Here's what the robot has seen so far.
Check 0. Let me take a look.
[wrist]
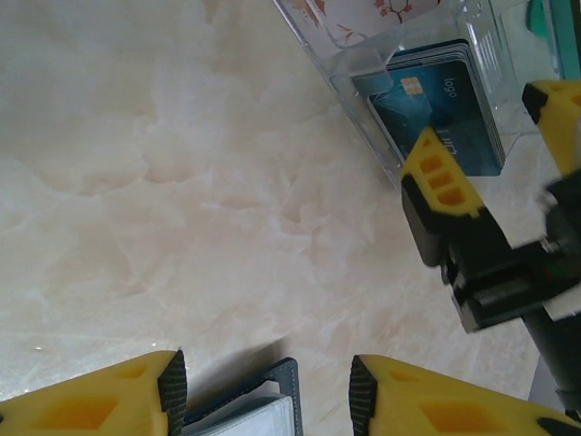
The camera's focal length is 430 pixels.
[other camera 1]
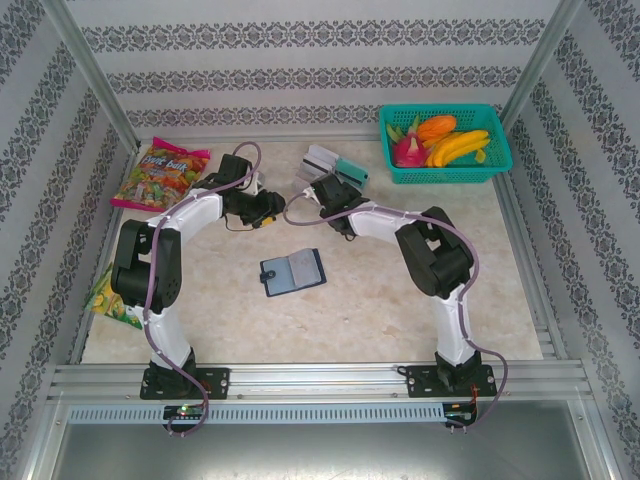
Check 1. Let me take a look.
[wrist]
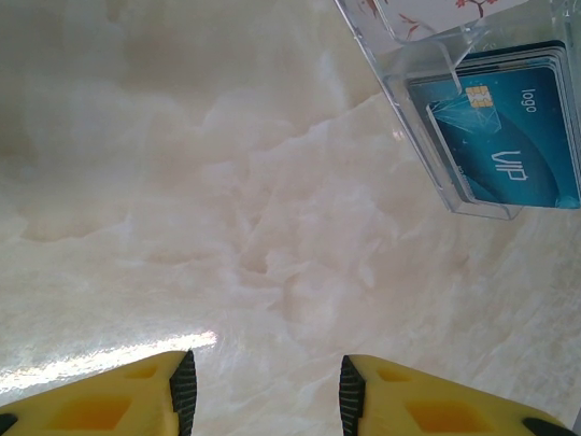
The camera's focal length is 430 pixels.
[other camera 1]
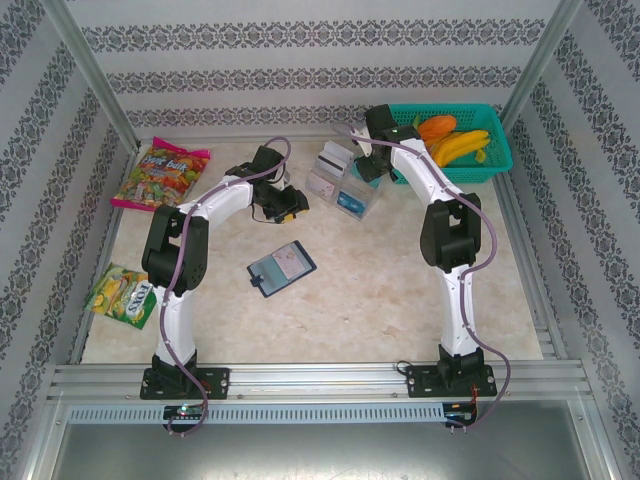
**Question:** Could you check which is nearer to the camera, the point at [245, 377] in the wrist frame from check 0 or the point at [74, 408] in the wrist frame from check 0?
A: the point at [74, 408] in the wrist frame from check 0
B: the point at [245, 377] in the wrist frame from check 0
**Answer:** A

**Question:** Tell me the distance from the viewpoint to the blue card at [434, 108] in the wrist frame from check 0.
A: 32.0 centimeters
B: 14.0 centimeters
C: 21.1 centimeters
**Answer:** C

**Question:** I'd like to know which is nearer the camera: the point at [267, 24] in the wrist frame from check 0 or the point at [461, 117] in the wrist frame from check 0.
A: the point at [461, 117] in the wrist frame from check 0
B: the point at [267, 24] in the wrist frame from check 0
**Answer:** B

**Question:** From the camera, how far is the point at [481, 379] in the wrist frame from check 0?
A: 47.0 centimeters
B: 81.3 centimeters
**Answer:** A

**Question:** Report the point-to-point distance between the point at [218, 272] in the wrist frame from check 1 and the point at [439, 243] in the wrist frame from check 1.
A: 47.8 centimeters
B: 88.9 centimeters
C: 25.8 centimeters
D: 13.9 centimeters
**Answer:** D

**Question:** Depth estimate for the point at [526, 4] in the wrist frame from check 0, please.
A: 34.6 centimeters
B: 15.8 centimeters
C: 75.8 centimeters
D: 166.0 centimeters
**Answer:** A

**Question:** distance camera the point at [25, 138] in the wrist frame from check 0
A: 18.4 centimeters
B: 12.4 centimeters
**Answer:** B

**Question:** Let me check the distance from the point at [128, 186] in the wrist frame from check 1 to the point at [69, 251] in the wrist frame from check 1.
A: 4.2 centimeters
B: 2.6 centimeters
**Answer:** B

